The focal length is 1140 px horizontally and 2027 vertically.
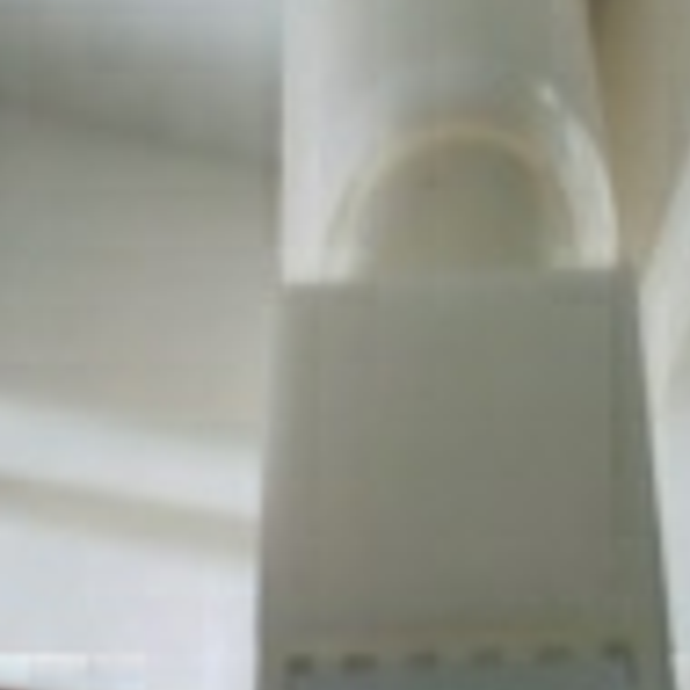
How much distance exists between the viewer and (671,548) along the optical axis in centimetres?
13.9

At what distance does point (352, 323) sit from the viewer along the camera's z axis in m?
0.084

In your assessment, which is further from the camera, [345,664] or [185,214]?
[185,214]

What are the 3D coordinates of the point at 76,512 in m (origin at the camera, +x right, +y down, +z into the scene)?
(-0.030, 0.010, 0.128)

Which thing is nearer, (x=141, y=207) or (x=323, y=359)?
(x=323, y=359)

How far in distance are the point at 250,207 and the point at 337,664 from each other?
66 millimetres

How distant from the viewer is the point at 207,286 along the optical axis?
132 mm

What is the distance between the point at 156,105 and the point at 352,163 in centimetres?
3.8

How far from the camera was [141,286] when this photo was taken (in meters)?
0.131

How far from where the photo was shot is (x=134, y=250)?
0.434ft

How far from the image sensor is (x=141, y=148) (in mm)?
139

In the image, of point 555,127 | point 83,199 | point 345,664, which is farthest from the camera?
point 83,199

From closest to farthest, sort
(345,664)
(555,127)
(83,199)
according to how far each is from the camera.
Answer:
(345,664)
(555,127)
(83,199)

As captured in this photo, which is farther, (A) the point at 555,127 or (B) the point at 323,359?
(A) the point at 555,127

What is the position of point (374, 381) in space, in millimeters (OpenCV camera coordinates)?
(2, 1, 82)

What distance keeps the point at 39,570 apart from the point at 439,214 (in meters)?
0.055

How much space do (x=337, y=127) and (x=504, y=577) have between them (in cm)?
4.0

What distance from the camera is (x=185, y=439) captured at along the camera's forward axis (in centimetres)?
12.4

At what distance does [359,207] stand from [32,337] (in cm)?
3.9

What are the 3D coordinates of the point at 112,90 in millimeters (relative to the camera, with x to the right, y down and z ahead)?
(-27, -17, 136)

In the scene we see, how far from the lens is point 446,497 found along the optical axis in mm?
79

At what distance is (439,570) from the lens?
7.8 centimetres
